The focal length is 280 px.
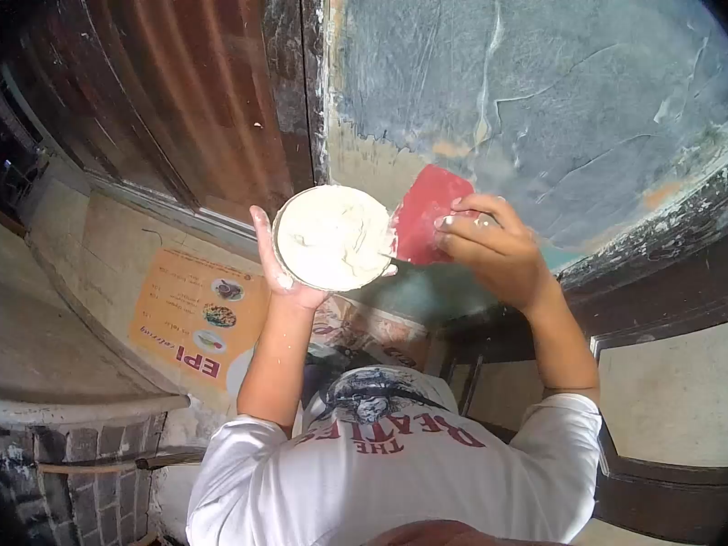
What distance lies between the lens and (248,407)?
1.154 feet

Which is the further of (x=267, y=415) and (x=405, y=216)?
(x=267, y=415)

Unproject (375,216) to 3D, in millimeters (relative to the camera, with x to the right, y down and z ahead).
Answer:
(15, -76, 368)

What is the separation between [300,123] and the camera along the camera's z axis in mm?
465

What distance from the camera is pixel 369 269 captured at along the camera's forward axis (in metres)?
0.33

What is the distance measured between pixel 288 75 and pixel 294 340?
16.11 inches

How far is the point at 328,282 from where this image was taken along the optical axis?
31.4 centimetres

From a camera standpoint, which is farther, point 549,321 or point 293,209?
point 293,209

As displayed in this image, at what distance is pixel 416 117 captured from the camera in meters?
0.36

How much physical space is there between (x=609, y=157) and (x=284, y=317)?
505mm

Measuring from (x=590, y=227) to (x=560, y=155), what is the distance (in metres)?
0.19

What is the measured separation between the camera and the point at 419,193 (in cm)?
30.7

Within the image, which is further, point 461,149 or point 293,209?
point 461,149

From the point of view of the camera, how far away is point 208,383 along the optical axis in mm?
1314

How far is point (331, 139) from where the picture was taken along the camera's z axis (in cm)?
47.0

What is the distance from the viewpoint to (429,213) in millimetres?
287

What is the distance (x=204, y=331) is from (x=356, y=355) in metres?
0.89

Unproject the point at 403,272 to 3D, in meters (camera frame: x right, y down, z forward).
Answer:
(0.130, -0.001, 0.921)

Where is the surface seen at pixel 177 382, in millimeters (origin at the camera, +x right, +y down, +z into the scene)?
(-1057, 611, 1236)

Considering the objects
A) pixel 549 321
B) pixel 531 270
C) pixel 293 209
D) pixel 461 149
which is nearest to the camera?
pixel 531 270

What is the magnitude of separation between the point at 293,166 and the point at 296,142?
9.5cm

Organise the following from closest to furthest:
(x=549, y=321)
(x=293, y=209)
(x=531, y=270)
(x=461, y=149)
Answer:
1. (x=531, y=270)
2. (x=549, y=321)
3. (x=293, y=209)
4. (x=461, y=149)

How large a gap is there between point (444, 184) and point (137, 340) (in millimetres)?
1899
